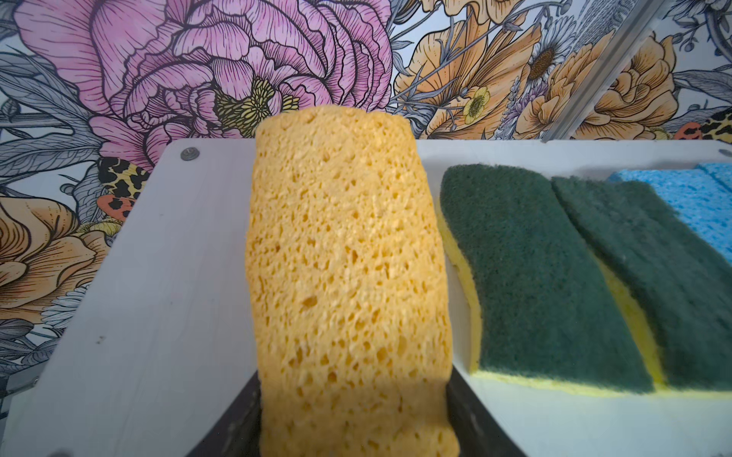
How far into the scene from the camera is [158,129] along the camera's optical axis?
10.60 inches

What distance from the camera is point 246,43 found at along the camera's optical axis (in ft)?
0.833

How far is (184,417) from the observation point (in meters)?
0.098

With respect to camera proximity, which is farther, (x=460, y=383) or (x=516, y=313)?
(x=516, y=313)

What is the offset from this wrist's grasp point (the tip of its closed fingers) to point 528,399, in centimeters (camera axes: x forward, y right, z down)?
(1.5, 7.4, 2.1)

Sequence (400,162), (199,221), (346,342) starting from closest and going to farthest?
(346,342), (400,162), (199,221)

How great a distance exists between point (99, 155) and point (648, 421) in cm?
43.8

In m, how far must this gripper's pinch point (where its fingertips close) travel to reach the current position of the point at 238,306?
0.066

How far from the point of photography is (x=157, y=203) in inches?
6.22

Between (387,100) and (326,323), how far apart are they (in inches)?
14.30

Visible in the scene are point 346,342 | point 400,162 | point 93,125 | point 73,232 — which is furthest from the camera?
point 73,232

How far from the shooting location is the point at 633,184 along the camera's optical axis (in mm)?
165

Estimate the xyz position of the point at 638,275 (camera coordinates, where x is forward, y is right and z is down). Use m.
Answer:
(0.122, 0.134, 0.025)

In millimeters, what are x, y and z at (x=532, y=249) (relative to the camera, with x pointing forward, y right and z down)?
(125, 85, 13)

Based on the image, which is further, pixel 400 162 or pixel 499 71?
pixel 499 71

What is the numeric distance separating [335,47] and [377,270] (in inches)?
11.76

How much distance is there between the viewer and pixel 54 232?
29.2 cm

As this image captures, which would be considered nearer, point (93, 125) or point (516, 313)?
point (516, 313)

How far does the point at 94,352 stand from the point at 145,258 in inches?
1.72

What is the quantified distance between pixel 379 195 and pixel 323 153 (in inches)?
0.91

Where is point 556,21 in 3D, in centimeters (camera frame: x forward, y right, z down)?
(42.1, 32.9, -30.5)

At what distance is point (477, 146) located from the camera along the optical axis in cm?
21.7

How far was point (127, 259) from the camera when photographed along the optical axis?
13.5 centimetres

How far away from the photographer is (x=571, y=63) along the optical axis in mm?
518

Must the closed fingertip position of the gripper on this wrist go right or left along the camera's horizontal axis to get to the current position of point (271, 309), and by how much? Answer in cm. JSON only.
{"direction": "left", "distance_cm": 2.3}

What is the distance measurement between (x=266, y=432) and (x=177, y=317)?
0.266 feet

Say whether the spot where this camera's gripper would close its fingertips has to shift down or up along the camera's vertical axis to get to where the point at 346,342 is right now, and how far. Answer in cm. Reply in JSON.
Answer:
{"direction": "up", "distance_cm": 2.1}
